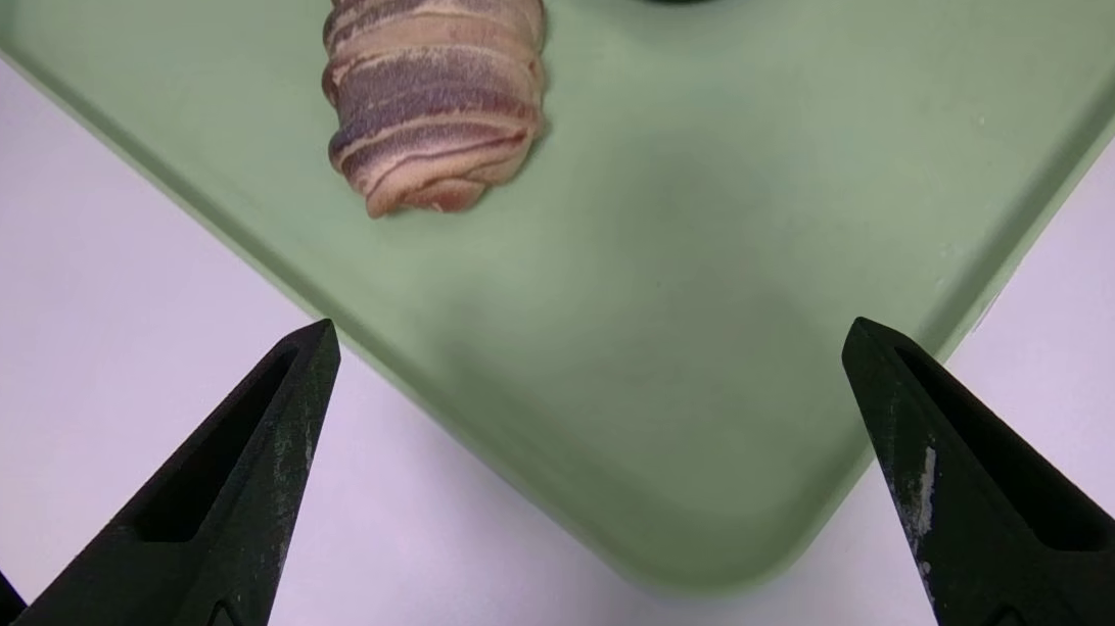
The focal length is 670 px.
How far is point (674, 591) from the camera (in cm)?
18.1
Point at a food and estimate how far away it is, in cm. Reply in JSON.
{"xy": [432, 77], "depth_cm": 18.5}
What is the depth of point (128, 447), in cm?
23.3
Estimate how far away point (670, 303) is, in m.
0.200
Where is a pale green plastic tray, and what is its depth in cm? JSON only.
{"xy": [815, 153], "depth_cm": 20.0}
